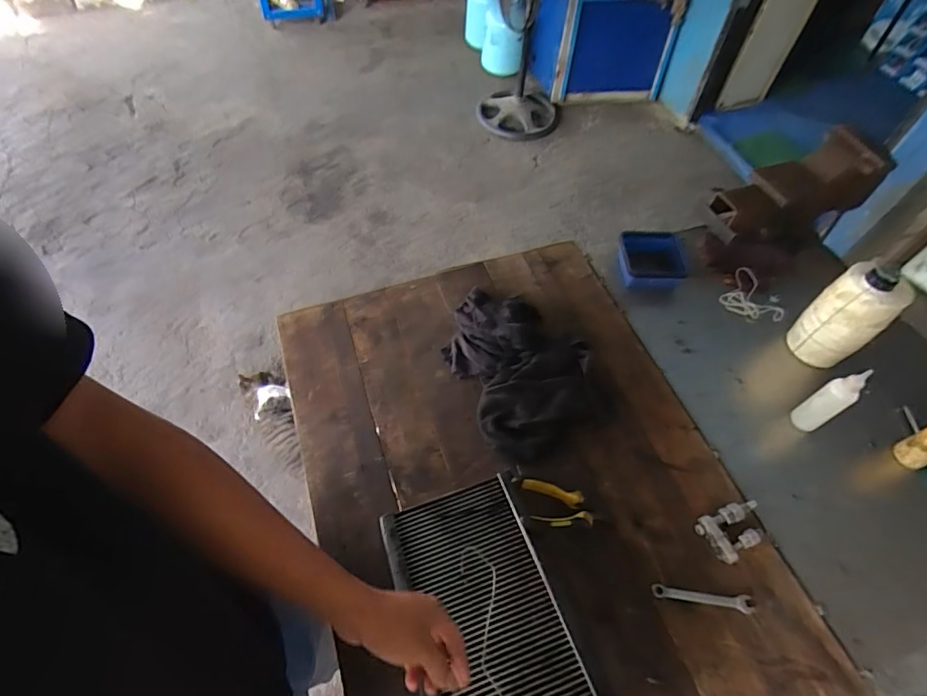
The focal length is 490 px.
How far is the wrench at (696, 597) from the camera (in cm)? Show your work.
Edges: (651, 587), (754, 606)
Physical span across the line of sight ≈ 14.0 cm
Apparent span = √((754 - 651)² + (606 - 587)²) = 105 px
Depth = focal length · physical span / apparent span = 490 · 14.0 / 105 = 65.3 cm
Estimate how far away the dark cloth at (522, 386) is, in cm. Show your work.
Edges: (456, 307), (571, 432)
Physical span across the line of sight ≈ 28.9 cm
Apparent span = √((571 - 456)² + (432 - 307)²) = 170 px
Depth = focal length · physical span / apparent span = 490 · 28.9 / 170 = 83.3 cm
